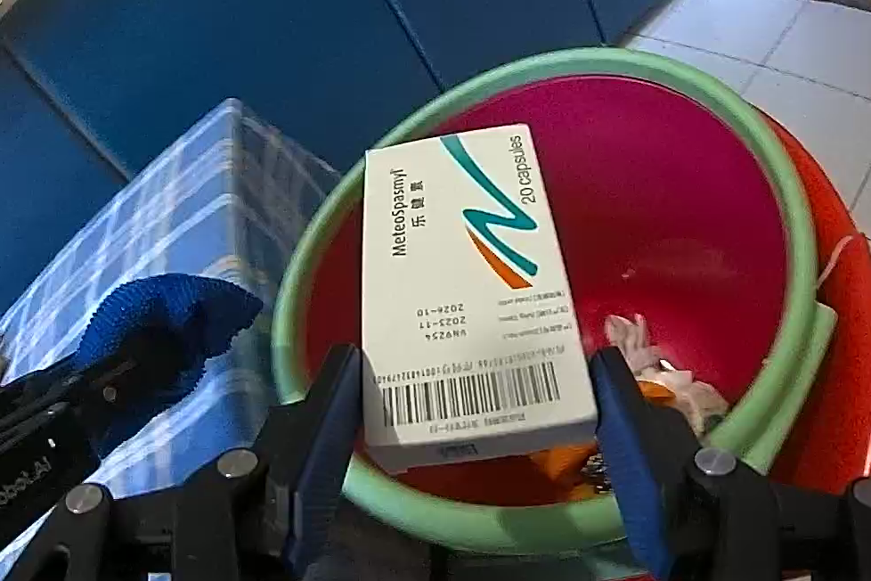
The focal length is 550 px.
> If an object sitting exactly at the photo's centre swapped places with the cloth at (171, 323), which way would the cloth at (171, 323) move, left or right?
Right
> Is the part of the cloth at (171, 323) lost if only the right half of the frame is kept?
Yes
